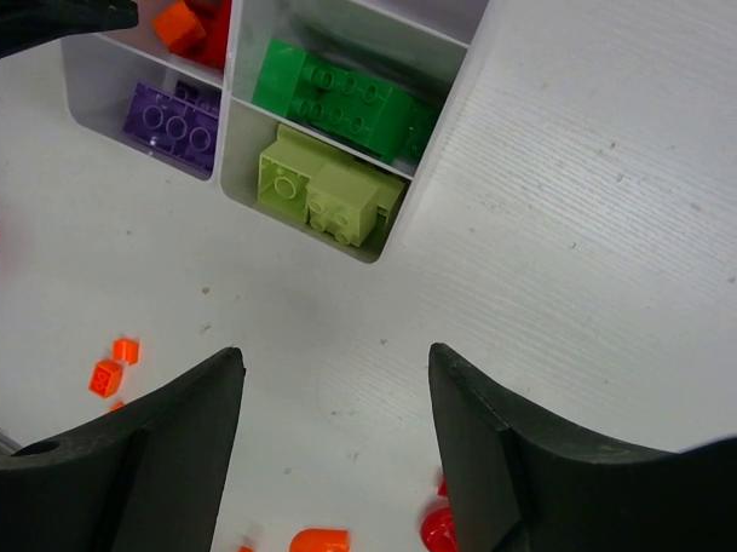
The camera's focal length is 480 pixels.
What's the approach distance from the fingertips to the purple brick at 165,121?
[1] 0.258m
[2] 0.171m

2

can u tell if the orange brick at 178,27 is left or right of gripper
[1] left
[2] right

1

The purple brick at 165,121, relative to the gripper: left side or right side?
[1] left
[2] right

1

Give the along-axis distance from the fingertip plane to the orange brick at 178,27.
[1] 0.093m
[2] 0.043m
[3] 0.431m
[4] 0.200m

4

